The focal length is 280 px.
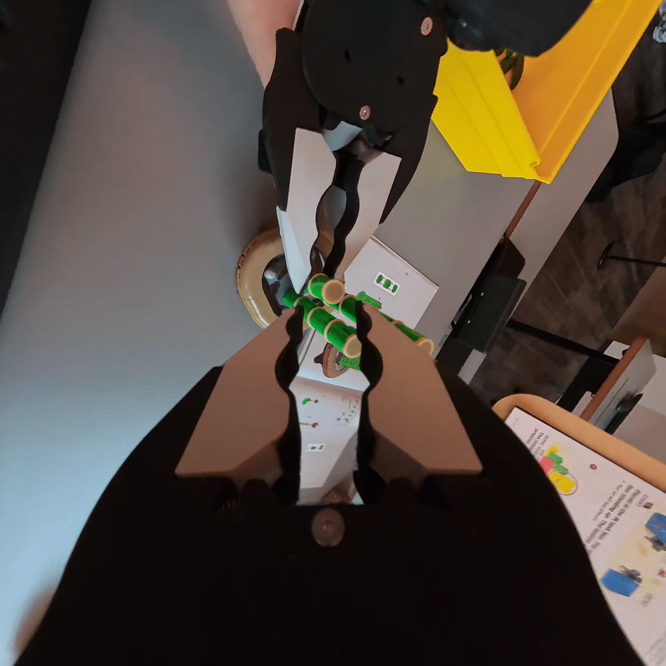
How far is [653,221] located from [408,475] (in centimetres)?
424.3

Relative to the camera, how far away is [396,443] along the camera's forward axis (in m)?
0.069

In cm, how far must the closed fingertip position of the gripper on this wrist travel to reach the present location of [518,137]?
26.3

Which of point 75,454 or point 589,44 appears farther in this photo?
point 589,44

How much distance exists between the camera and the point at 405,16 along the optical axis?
4.86 inches

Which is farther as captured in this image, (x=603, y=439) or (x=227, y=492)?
(x=603, y=439)

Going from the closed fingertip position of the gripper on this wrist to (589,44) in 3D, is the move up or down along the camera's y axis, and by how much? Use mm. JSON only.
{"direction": "up", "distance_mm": 291}

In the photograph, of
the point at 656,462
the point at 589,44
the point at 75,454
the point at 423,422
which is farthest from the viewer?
the point at 656,462

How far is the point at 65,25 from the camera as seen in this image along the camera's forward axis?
155 mm

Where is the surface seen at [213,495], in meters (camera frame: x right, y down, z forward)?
(-0.025, 0.034, 0.059)

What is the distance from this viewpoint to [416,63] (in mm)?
136

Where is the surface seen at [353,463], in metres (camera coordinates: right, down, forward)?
(0.038, 0.238, 0.509)

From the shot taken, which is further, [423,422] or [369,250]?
[369,250]

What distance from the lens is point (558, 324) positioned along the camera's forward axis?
257.9 centimetres

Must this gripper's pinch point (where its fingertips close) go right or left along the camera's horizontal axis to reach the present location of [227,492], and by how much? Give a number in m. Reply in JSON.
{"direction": "left", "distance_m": 0.022}

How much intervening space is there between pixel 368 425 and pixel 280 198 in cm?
13.4

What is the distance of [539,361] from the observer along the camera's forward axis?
107.09 inches

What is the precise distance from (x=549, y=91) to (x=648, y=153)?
2.013 metres

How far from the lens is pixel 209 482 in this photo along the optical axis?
61 mm

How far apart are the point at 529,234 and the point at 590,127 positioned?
182 millimetres

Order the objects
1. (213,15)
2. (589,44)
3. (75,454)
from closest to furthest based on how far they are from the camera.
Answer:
(213,15), (75,454), (589,44)

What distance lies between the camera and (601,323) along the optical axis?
10.441 ft

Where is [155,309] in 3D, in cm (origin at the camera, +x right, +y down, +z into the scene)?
(-15.7, -2.0, 24.7)

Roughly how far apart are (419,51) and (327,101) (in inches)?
1.98

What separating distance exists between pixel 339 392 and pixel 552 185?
49.4 cm

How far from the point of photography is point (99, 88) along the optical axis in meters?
0.180

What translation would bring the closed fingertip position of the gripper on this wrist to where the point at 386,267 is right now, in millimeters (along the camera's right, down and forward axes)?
(71, -71, 208)
